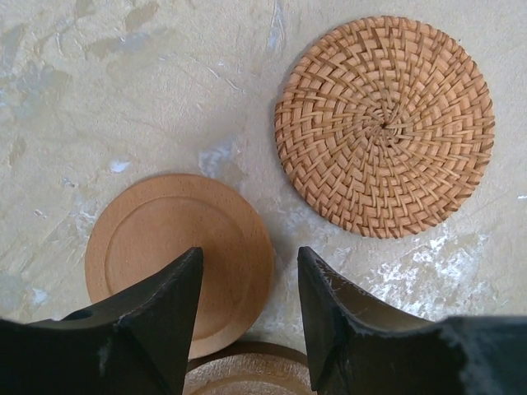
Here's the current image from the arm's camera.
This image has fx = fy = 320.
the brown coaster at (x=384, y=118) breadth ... 11 cm
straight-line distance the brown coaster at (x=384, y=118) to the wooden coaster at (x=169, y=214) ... 11 cm
